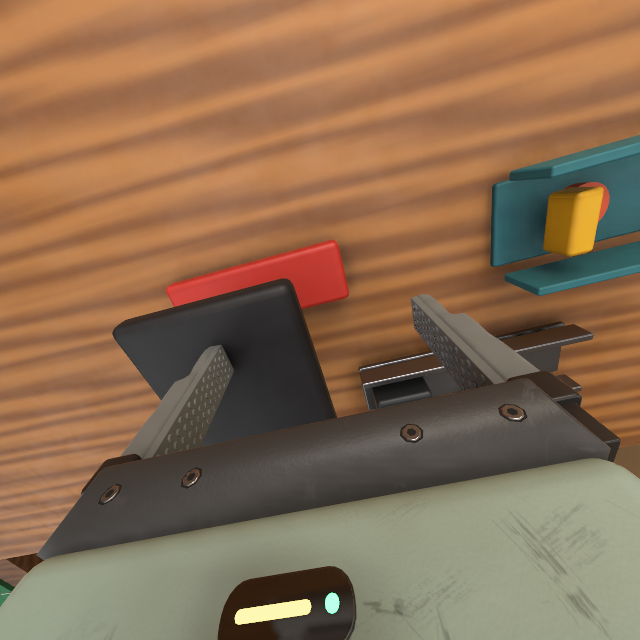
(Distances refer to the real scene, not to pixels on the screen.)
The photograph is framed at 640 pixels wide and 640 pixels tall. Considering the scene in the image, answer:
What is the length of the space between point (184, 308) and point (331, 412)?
118 millimetres

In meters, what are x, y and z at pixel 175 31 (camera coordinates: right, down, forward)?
(-0.107, -0.215, 0.194)

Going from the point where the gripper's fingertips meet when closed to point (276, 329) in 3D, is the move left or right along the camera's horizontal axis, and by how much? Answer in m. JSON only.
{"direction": "left", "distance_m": 0.023}

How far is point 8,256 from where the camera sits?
26.1cm

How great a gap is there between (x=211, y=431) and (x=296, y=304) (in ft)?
0.39

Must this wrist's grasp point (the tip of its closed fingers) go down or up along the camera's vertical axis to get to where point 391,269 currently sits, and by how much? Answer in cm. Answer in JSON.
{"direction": "up", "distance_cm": 6.3}

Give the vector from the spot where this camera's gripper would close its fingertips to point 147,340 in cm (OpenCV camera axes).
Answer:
(-9.8, 0.2, -0.2)

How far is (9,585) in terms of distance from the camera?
0.81m

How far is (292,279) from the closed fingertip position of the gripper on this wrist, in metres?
0.12

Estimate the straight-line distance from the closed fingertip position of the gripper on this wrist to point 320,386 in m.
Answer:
0.04

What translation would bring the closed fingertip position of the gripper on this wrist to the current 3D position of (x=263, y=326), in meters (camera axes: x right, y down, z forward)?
(-0.031, -0.006, -0.004)

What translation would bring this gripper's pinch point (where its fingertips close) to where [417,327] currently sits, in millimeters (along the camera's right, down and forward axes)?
(55, -5, -11)

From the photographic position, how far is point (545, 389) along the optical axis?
0.07m

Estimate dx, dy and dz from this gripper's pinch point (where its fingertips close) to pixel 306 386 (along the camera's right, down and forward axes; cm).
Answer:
(-0.7, 3.4, 1.8)

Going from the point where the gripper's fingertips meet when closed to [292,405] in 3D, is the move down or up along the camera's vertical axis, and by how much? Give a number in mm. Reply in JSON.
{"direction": "down", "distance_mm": 49}

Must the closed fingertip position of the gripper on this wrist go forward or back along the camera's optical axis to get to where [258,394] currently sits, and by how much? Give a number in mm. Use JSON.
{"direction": "forward", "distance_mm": 20}

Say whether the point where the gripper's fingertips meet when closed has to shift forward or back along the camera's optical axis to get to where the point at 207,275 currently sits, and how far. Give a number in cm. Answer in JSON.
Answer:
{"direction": "forward", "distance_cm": 10.6}

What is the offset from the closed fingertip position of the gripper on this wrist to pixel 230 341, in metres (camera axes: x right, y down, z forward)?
(-0.051, 0.003, 0.000)

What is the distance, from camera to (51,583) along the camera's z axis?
46 mm
